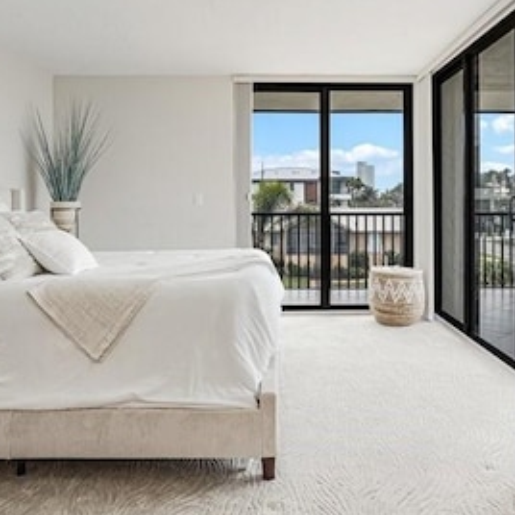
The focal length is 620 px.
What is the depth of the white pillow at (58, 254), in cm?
311.7
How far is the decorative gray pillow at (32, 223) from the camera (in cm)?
333.2
